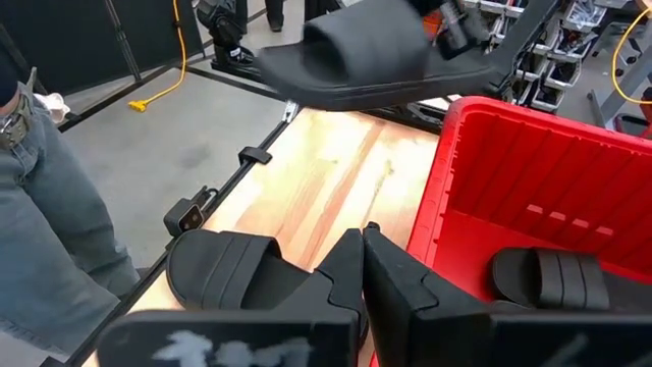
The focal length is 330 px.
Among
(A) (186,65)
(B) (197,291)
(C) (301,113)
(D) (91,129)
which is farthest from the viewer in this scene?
(A) (186,65)

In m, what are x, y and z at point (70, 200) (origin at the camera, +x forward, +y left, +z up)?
(0.772, 0.607, -0.035)

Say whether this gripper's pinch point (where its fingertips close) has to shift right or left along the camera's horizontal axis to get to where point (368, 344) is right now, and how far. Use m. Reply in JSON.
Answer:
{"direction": "right", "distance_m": 0.040}

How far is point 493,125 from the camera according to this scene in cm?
42.5

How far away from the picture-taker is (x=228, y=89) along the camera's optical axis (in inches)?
85.15

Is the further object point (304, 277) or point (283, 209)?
point (283, 209)

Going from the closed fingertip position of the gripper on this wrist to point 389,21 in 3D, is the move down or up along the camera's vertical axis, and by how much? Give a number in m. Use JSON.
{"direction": "up", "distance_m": 0.161}

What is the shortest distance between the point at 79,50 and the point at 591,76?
362.6cm

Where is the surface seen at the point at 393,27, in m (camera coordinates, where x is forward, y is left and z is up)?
(0.286, -0.057, 0.138)

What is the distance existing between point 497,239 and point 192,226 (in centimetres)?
46.9

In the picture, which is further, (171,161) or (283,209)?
(171,161)

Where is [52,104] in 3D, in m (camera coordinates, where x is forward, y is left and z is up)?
(0.707, 0.596, 0.175)

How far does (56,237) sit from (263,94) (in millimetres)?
1568

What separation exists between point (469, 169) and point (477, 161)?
0.063 feet

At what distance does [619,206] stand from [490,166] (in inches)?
6.48

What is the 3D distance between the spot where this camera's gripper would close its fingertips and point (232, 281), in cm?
32.3

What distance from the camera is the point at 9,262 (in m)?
0.651

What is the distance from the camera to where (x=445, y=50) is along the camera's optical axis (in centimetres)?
36.6

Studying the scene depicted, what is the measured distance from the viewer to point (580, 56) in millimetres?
1796

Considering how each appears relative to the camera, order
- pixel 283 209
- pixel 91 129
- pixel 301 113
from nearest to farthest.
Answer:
pixel 283 209
pixel 301 113
pixel 91 129

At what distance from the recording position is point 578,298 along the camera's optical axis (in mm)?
394

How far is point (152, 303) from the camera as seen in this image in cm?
43.1

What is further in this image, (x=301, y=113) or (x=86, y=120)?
(x=86, y=120)

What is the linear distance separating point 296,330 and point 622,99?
292.6 centimetres

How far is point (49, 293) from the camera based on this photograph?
2.476ft

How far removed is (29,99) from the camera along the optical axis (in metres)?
0.623

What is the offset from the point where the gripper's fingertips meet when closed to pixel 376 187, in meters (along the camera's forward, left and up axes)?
(0.481, -0.076, 0.016)
